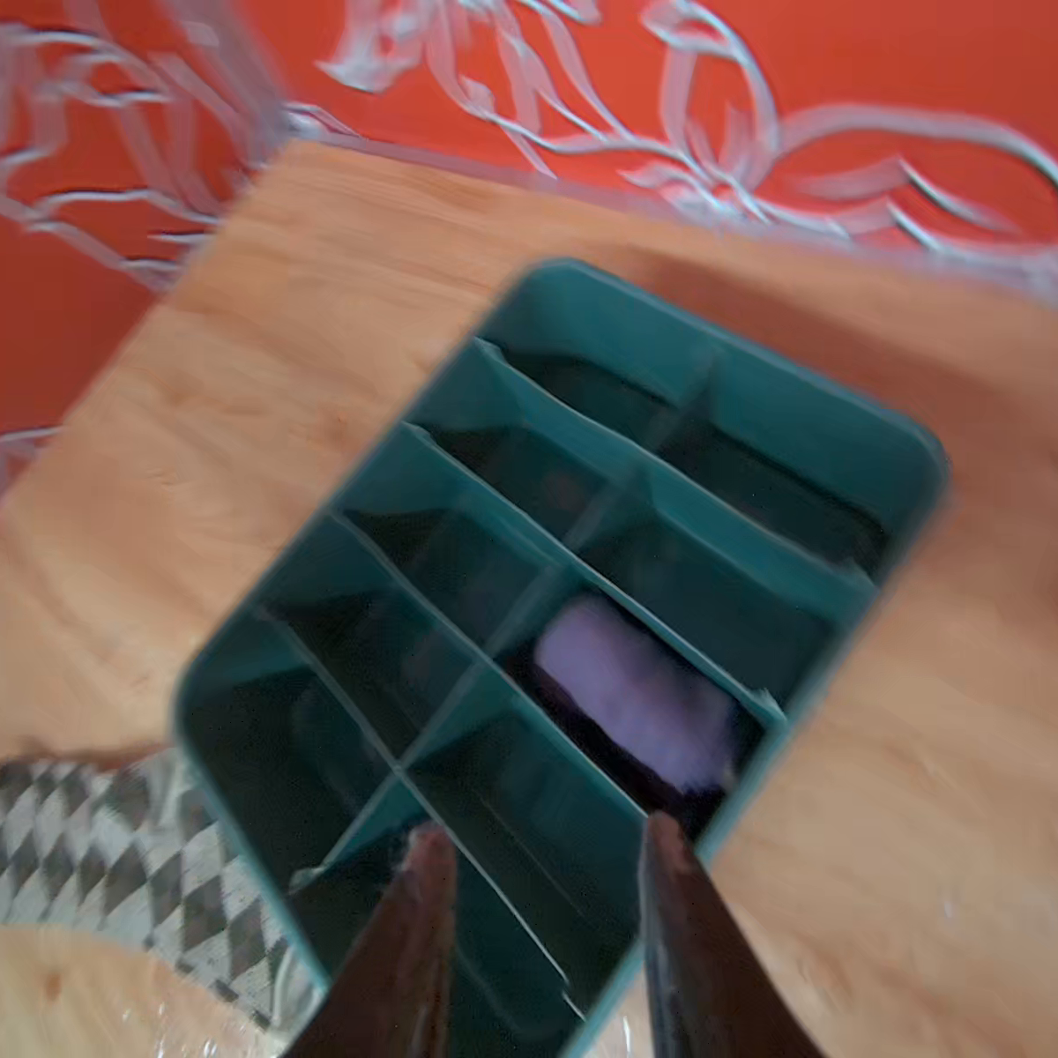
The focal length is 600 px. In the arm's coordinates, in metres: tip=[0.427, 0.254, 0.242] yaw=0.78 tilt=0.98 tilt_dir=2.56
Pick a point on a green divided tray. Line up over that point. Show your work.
Green divided tray: pixel (620, 457)
Where the gripper would land: (685, 847)
Error right in the image: about -0.009 m
Error up in the image: about 0.174 m
Image right, in the arm's axes = (cos(yaw), sin(yaw)) = (cos(0.78), sin(0.78)) = (0.711, 0.703)
Image up, in the arm's axes = (-sin(yaw), cos(yaw)) = (-0.703, 0.711)
Move = error right * image right + error up * image up = -0.009 * (0.711, 0.703) + 0.174 * (-0.703, 0.711) = (-0.129, 0.117) m
Goal = tip + move = (0.427, 0.254) + (-0.129, 0.117) = (0.298, 0.371) m
Distance to move = sqrt((-0.129)^2 + 0.117^2) = 0.174 m
Lined up to begin with (within 0.02 m)? 0.174 >= 0.02, so no
